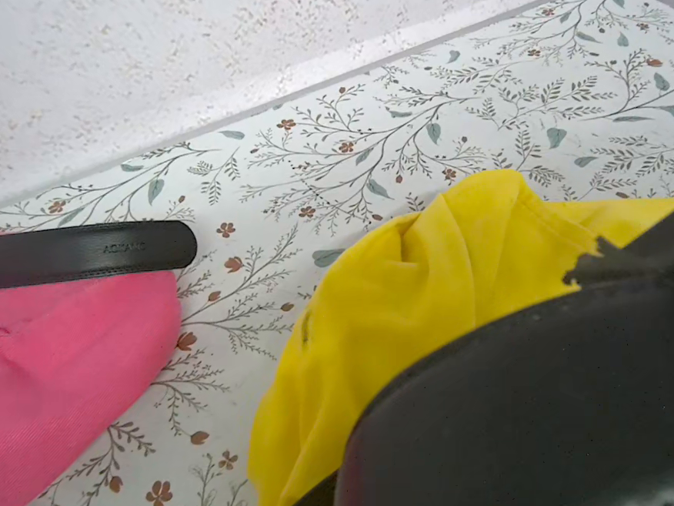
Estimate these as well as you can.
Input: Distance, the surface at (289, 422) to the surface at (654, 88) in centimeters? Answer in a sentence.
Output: In the real scene, the surface at (289, 422) and the surface at (654, 88) are separated by 48.0 cm, point to point.
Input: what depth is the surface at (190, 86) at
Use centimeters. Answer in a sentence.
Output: The surface at (190, 86) has a depth from the camera of 55.3 cm.
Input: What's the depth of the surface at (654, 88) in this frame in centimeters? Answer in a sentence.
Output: From the lens, the surface at (654, 88) is about 51.9 cm away.
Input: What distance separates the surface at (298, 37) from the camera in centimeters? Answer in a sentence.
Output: The surface at (298, 37) lies at roughly 57.2 cm from the camera.
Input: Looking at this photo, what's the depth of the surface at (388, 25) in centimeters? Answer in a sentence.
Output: In this image, the depth of the surface at (388, 25) is roughly 61.2 cm.
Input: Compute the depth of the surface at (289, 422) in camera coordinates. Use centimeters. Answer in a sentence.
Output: The surface at (289, 422) appears at a camera distance of 31.9 cm.
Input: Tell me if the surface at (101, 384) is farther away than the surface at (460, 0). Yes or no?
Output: no
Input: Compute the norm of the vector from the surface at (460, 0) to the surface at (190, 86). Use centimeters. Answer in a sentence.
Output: The vector from the surface at (460, 0) to the surface at (190, 86) has a length of 34.2 cm.
